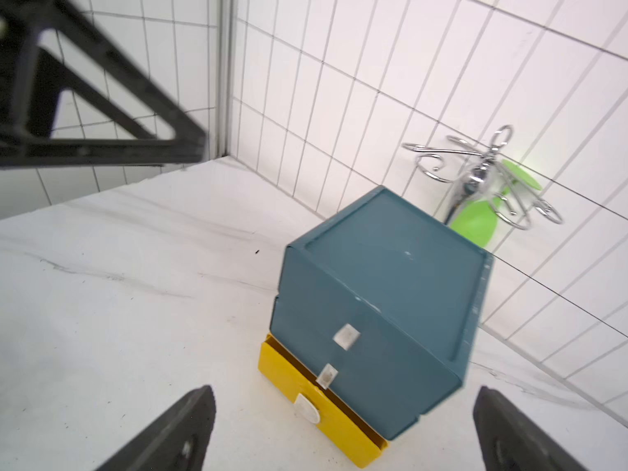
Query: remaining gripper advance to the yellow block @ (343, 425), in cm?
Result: 14.3 cm.
